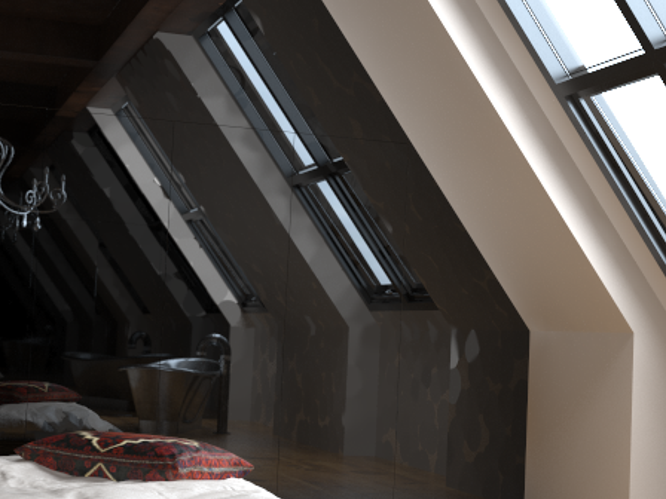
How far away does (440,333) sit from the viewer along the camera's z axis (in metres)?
7.31

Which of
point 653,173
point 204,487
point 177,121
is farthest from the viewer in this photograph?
point 177,121

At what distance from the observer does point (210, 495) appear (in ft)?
13.7

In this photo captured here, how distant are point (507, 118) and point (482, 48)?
1.16ft

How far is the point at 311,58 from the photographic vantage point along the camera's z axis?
715 centimetres

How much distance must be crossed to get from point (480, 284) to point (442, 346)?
1.38 feet

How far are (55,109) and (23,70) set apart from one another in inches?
10.0

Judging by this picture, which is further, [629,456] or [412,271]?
[412,271]

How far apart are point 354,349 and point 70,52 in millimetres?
2175

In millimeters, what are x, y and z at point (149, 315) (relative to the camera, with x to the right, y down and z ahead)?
(-948, 341, 6797)

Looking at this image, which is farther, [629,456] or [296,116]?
[296,116]

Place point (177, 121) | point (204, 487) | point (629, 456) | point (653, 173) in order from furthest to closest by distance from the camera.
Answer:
point (177, 121) > point (629, 456) > point (653, 173) > point (204, 487)

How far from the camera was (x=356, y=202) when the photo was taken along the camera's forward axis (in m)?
7.19

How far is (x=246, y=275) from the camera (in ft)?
22.9

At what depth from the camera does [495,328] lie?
742 centimetres

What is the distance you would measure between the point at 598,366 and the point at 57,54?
10.5 ft

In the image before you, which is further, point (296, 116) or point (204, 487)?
point (296, 116)

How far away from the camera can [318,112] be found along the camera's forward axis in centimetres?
715

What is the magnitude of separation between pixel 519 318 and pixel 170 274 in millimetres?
2018

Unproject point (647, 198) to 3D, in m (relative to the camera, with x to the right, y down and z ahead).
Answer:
(1.46, -0.24, 6.16)

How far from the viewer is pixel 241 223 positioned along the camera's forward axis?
6978mm

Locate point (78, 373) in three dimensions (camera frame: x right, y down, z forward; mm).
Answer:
(-1291, 628, 6663)

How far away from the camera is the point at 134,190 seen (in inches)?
268
